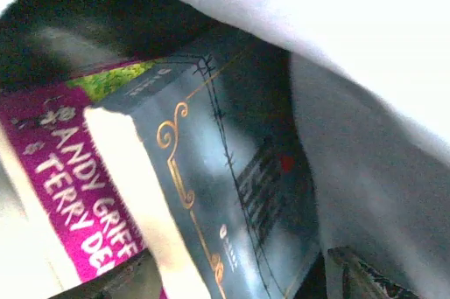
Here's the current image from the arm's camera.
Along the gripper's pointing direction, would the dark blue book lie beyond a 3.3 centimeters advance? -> no
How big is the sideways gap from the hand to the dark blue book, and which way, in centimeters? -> left by 1.7 centimeters
